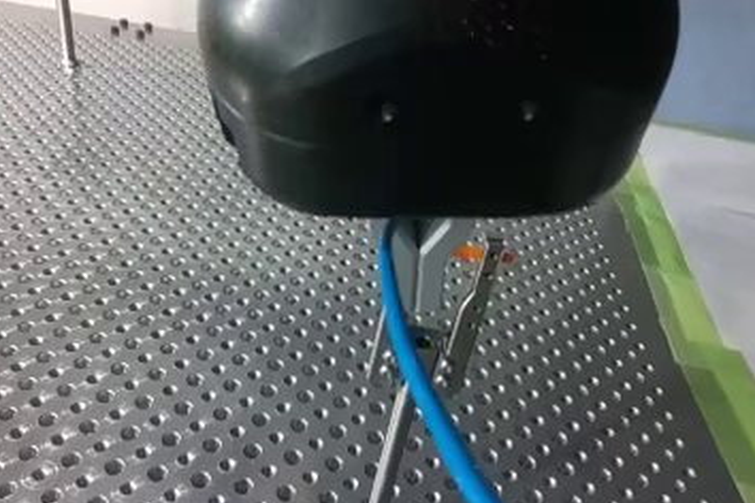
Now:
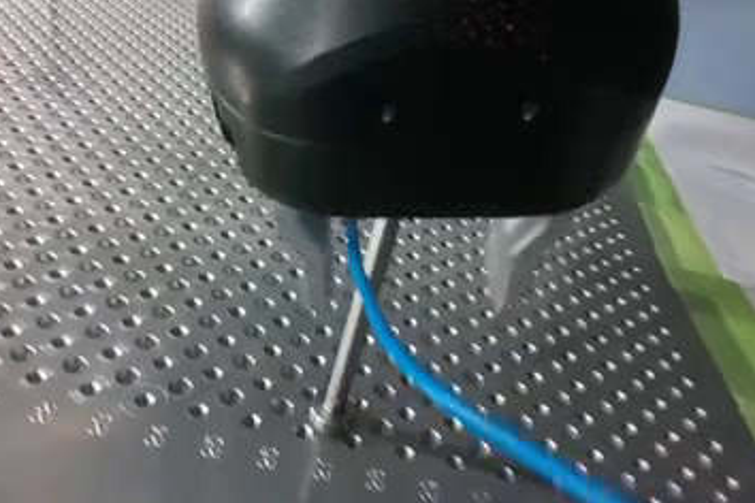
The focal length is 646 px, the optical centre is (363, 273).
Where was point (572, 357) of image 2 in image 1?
[583, 456]
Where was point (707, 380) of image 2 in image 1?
[709, 469]
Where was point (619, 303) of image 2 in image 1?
[626, 389]
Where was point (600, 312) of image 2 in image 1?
[608, 401]
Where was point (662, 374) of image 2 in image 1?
[667, 465]
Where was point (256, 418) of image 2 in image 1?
out of view
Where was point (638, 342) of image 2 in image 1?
[644, 431]
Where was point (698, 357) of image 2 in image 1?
[702, 443]
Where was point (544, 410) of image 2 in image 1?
out of view
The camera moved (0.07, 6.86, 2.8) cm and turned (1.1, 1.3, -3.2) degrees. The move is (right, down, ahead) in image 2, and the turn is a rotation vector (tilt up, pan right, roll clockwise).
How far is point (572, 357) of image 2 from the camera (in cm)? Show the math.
Match in image 1: (583, 456)
Lens distortion: small
Without the rotation = (583, 456) rotated by (-1.1, -1.3, 3.2) degrees = (557, 480)
Disparity in y = 480 - 357 = 123 px
Pixels from centre = 480 - 273 = 207 px
Depth = (focal length * move down - pixels from centre * move ahead) / disparity = (646 * 6.86 - 207 * 2.8) / 123 = (4431.56 - 579.6) / 123 = 3851.96 / 123 = 31.3 cm
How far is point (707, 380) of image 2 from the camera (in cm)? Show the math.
Match in image 1: (709, 469)
Lens distortion: small
Without the rotation = (709, 469) rotated by (-1.1, -1.3, 3.2) degrees = (681, 499)
Disparity in y = 499 - 380 = 119 px
Pixels from centre = 499 - 273 = 226 px
Depth = (focal length * move down - pixels from centre * move ahead) / disparity = (646 * 6.86 - 226 * 2.8) / 119 = (4431.56 - 632.8) / 119 = 3798.76 / 119 = 31.9 cm
